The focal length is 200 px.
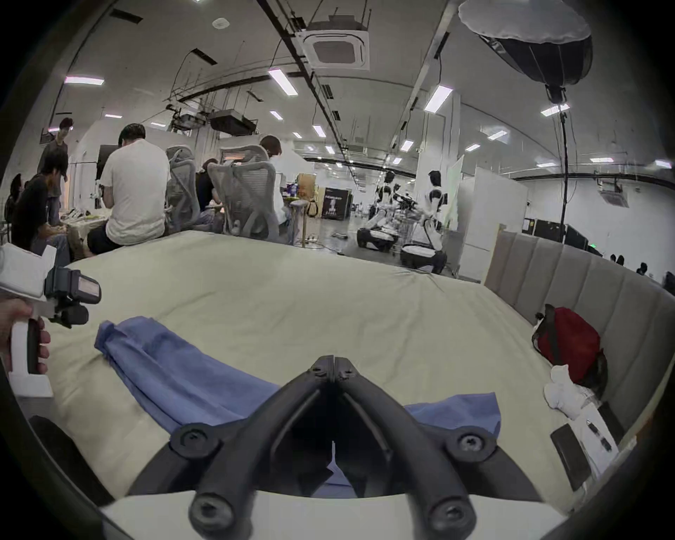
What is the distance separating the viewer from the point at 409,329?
47.0 centimetres

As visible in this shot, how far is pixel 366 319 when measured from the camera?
1.621 ft

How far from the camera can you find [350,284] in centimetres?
70.4

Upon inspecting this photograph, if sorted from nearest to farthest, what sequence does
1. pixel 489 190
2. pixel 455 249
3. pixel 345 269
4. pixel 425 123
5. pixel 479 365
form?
pixel 479 365, pixel 345 269, pixel 489 190, pixel 455 249, pixel 425 123

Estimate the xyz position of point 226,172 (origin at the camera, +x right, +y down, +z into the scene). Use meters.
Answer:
(-0.643, -0.563, 0.953)

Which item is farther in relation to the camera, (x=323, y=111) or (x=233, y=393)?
(x=323, y=111)

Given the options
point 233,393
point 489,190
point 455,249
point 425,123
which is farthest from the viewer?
point 425,123

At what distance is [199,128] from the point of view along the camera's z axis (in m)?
5.001

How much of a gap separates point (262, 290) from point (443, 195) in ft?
9.024

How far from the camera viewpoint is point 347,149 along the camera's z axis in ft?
23.497

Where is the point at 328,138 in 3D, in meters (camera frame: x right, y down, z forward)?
(-0.342, -5.177, 6.787)

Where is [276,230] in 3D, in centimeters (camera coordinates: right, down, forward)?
(-40.1, -26.3, 125.2)

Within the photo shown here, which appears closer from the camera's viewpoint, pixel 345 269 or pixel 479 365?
pixel 479 365

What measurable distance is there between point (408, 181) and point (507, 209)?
5.282 meters

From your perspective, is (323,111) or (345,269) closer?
(345,269)

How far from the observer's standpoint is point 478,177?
225.6 cm

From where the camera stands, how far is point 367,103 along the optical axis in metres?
5.406

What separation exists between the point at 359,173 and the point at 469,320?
7.616m

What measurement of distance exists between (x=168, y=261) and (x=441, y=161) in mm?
6281

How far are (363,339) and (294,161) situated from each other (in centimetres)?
791.7

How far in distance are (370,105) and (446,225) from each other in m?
5.643

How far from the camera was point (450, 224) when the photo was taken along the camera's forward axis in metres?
3.014

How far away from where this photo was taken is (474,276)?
263.5 cm
